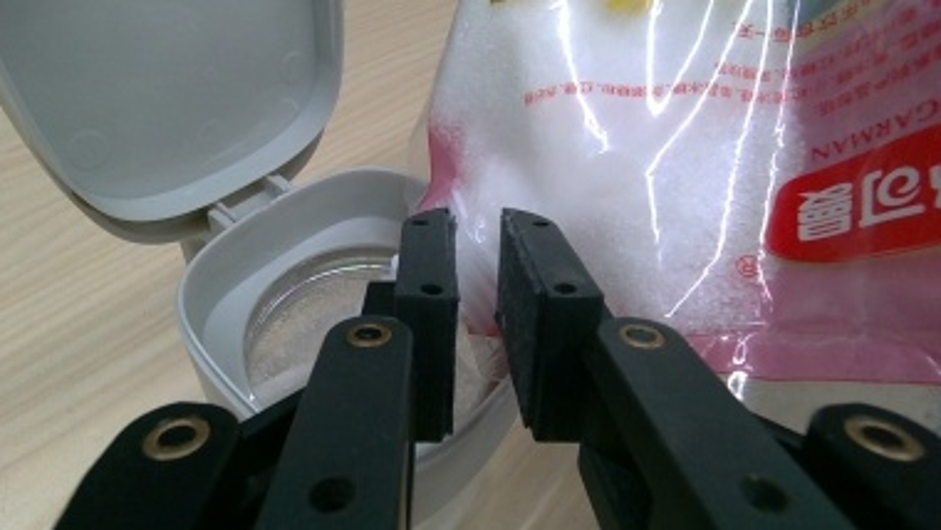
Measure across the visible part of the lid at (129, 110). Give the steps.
Actual span: about 7.3 cm
Opposite edges: (6, 110), (333, 110)
Span in pixels = 333 - 6 = 327 px
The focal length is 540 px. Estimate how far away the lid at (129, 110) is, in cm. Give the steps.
Distance = focal length * actual span / span in pixels = 540 * 7.3 / 327 = 12.1 cm
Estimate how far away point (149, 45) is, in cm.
10.9
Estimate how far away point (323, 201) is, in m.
0.146
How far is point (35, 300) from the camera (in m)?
0.230
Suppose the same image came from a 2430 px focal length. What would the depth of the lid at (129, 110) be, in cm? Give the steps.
Distance = focal length * actual span / span in pixels = 2430 * 7.3 / 327 = 54.2 cm
